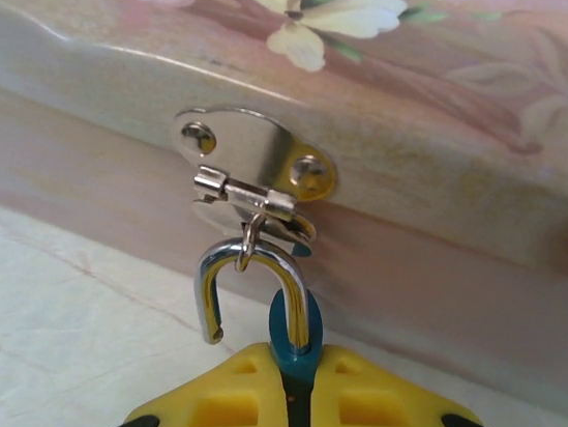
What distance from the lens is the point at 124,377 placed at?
0.358 ft

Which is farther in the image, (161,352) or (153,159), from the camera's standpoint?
(161,352)

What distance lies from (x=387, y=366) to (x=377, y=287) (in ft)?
0.12

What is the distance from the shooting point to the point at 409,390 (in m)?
0.07

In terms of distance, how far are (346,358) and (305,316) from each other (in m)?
0.01

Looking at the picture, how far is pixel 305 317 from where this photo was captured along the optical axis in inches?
3.11

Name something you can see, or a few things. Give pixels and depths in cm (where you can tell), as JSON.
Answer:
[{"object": "tin", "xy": [453, 113]}, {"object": "padlock", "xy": [295, 333], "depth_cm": 7.9}, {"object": "hasp", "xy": [251, 170], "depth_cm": 6.7}]

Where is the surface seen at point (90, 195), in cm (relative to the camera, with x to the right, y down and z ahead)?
(-5.0, -0.5, 10.5)

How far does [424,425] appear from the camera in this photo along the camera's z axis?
60 mm

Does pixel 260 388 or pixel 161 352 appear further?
pixel 161 352

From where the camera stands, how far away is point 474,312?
0.09 meters

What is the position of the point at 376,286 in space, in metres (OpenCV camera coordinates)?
(0.021, 0.016, 0.091)

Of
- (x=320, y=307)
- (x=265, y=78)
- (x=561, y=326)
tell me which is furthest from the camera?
(x=320, y=307)

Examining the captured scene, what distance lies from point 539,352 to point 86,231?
12.6cm

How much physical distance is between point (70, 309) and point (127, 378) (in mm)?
27

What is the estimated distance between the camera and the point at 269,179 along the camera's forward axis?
2.64 inches

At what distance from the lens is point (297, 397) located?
3.07 inches

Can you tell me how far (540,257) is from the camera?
2.57 inches
